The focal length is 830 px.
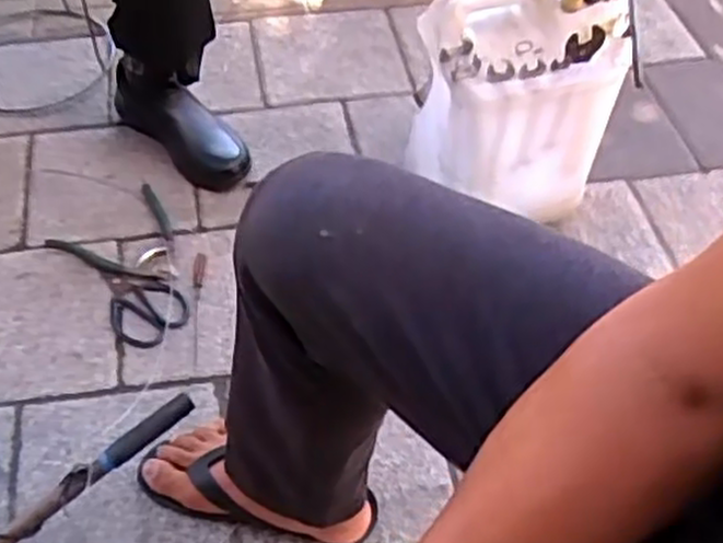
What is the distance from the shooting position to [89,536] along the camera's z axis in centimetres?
88.4

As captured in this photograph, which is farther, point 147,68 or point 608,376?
point 147,68

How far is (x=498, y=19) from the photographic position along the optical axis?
38.47 inches

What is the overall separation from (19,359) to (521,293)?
2.474 feet

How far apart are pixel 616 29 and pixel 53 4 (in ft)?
3.437

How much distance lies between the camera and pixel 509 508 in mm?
419

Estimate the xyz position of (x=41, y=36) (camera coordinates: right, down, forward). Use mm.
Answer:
(-566, -415, 1434)

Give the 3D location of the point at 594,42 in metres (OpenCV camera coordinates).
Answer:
(0.264, -0.262, 0.992)

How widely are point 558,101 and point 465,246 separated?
21.75 inches

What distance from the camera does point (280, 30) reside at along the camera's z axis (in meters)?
1.466

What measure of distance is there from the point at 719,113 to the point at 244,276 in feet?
3.447

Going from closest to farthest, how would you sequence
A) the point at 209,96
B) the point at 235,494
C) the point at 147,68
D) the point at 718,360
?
1. the point at 718,360
2. the point at 235,494
3. the point at 147,68
4. the point at 209,96

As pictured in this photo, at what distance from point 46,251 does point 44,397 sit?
231 millimetres

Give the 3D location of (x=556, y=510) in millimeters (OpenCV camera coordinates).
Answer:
(94, 116, 412)

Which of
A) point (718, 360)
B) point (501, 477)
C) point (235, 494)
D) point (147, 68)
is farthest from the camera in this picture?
point (147, 68)

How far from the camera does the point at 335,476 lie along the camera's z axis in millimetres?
724

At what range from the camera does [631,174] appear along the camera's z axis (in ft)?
4.192

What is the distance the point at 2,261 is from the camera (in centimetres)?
111.8

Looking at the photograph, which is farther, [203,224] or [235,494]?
[203,224]

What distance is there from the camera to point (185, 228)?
1.181 meters

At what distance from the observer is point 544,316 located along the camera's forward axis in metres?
0.492

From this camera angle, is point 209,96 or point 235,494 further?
point 209,96

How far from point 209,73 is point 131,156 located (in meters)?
0.214
